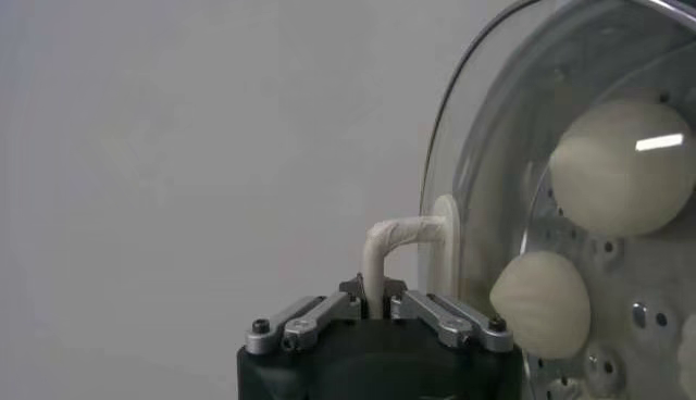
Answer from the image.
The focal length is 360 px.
Query: Find the distance between pixel column 232, row 146 and the camera.
[a] 90.7 centimetres
[b] 163.8 centimetres
[c] 50.2 centimetres
[d] 295.8 centimetres
Result: c
Query: depth of pixel column 233, row 247
[a] 98.5 centimetres
[b] 49.7 centimetres
Result: b
Query: Pixel column 277, row 194 and pixel column 186, row 23: distance?
[a] 14.9 centimetres
[b] 27.6 centimetres
Result: b
Query: For this image, determine the depth of pixel column 273, row 289.
[a] 102.3 centimetres
[b] 50.0 centimetres
Result: b
Query: What's the range from the camera to pixel column 277, row 194?
[a] 24.7 centimetres
[b] 50.4 centimetres
Result: b
Query: Pixel column 190, row 71 and pixel column 256, row 29: distance?
[a] 11.0 centimetres
[b] 4.3 centimetres
[c] 17.6 centimetres
[d] 6.9 centimetres
Result: a
